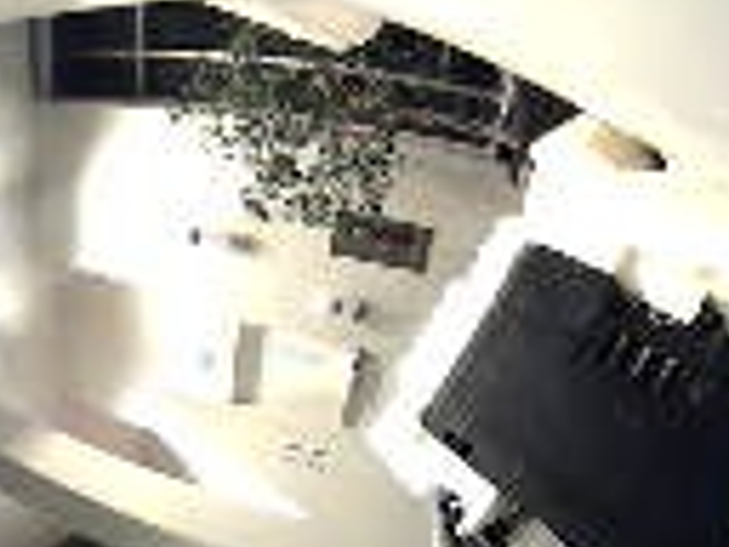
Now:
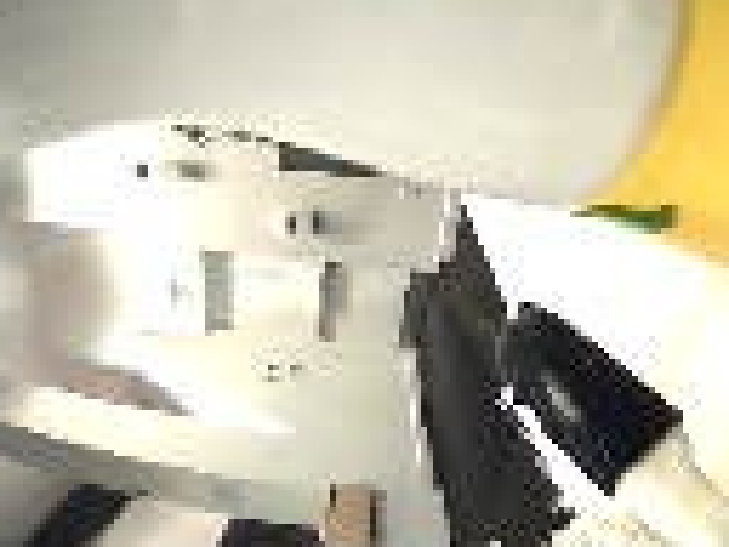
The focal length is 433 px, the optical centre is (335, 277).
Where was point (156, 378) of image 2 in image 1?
[172, 442]
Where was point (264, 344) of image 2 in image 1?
[288, 425]
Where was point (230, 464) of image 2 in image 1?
[236, 540]
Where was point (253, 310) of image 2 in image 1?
[281, 389]
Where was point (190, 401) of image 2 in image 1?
[203, 471]
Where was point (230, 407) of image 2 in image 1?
[244, 482]
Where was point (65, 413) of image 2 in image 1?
[74, 460]
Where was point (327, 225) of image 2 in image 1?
[370, 313]
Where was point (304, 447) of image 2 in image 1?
[316, 533]
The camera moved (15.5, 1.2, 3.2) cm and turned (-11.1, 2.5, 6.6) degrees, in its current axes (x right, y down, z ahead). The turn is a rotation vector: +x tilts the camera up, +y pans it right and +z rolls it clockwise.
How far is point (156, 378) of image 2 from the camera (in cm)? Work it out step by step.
Same point in image 1: (172, 442)
Lens distortion: too large to triangulate
Depth by eye ~ 354.9 cm
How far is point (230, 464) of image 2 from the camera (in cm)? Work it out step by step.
Same point in image 1: (236, 540)
Lens distortion: too large to triangulate
Depth by eye ~ 282.1 cm
